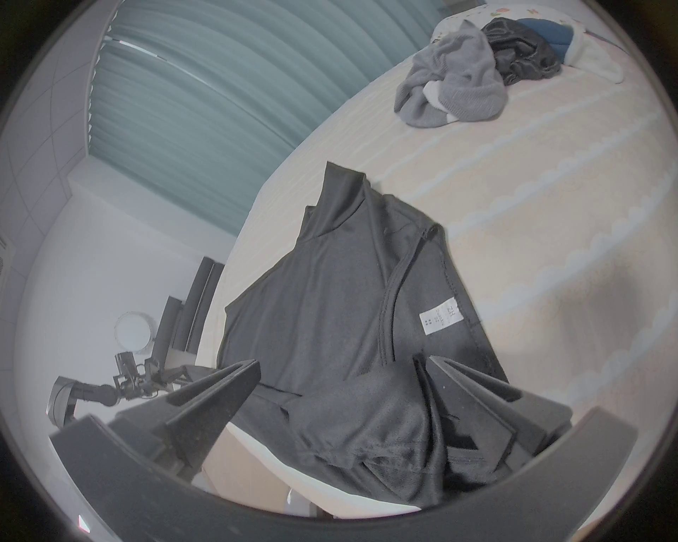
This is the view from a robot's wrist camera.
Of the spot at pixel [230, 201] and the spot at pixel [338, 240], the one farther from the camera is the spot at pixel [230, 201].
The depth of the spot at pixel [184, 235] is 188.2 cm.
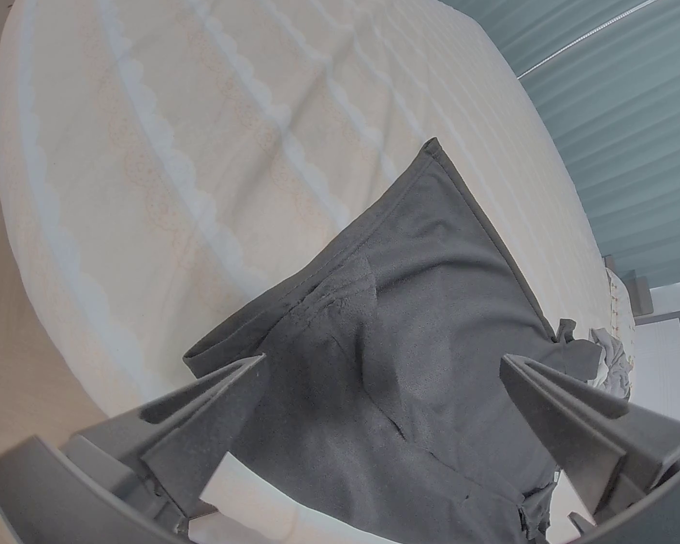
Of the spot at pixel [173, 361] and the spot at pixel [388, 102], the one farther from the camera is the spot at pixel [388, 102].
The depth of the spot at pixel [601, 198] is 94.6 cm.
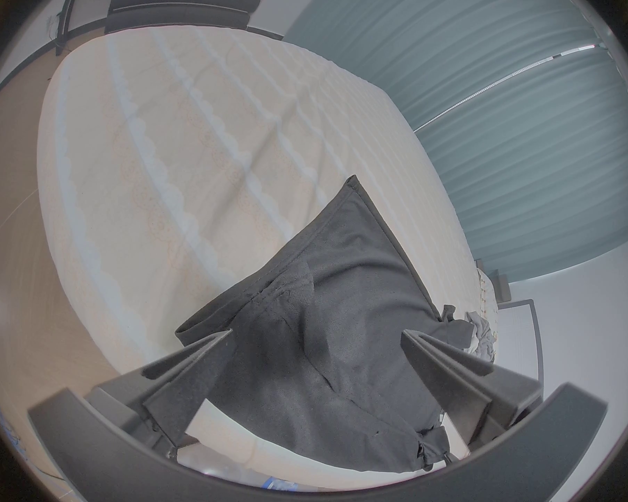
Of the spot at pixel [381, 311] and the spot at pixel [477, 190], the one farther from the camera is the spot at pixel [477, 190].
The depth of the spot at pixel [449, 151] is 107.0 cm.
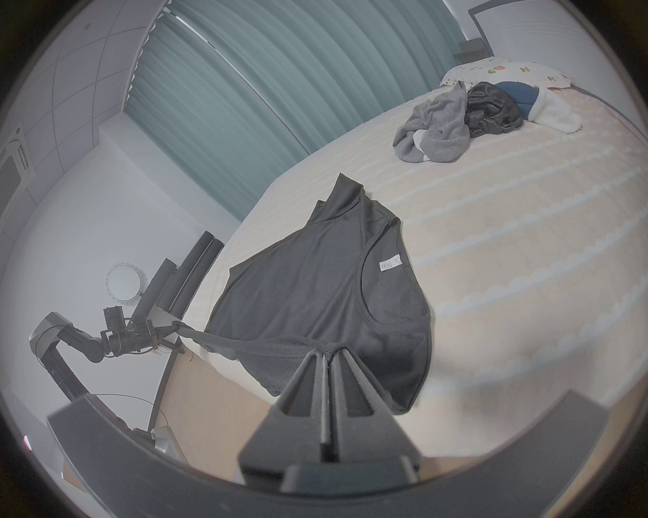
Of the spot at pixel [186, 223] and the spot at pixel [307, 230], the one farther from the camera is the spot at pixel [186, 223].
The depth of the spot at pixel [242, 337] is 34.2 cm.
